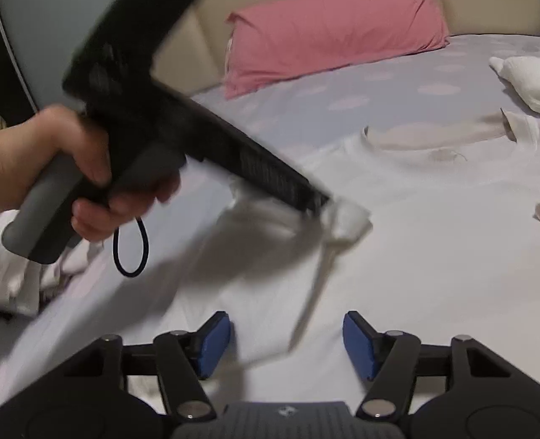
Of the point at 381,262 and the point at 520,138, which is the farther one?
the point at 520,138

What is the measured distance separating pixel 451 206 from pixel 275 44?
2.680ft

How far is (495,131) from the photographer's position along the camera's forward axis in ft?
0.78

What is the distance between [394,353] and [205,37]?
49.97 inches

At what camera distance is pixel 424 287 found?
0.15 metres

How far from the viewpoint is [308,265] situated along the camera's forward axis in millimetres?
178

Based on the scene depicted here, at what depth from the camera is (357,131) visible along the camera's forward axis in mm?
355

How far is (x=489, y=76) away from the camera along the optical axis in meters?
0.40

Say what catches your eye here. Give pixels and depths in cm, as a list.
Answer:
- solid pink pillow (334, 23): 75.5 cm
- plain white cotton t-shirt (439, 221): 18.2 cm

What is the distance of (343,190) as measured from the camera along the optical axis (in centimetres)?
25.0

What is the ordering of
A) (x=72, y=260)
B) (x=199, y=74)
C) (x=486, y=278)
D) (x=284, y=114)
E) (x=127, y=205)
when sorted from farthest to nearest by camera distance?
(x=199, y=74) → (x=284, y=114) → (x=72, y=260) → (x=127, y=205) → (x=486, y=278)

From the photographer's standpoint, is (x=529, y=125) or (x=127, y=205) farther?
(x=529, y=125)

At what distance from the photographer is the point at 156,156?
15.0cm

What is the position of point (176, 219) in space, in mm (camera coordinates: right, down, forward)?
(-105, -1, 344)

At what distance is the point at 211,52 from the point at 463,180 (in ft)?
3.78

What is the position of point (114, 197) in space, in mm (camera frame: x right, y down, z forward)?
(-85, -13, 158)

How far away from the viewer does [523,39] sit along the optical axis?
61.2 centimetres

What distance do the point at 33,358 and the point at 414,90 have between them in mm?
609
